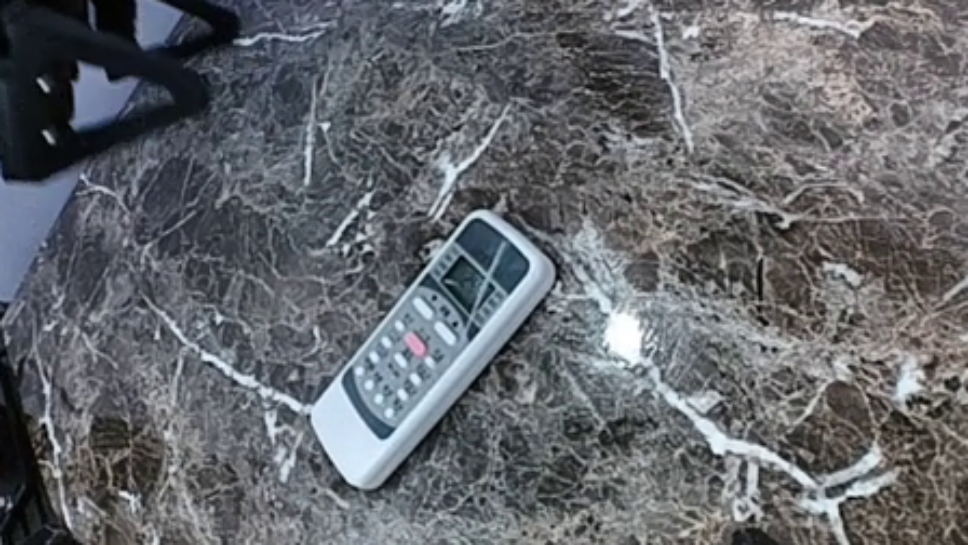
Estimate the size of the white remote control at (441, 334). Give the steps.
True size: about 13.3 cm
Endpoints: (334, 464), (523, 236)
Size in the image = sqrt((523 - 334)^2 + (464 - 236)^2) = 296 px
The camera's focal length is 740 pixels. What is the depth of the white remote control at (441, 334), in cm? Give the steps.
Distance from the camera = focal length * true size / size in the image = 740 * 13.3 / 296 = 33.2 cm
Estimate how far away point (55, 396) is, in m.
0.566
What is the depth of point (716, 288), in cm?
26.1
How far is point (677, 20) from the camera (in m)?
0.326
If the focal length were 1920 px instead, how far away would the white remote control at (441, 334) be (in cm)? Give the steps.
Distance from the camera = focal length * true size / size in the image = 1920 * 13.3 / 296 = 86.3 cm
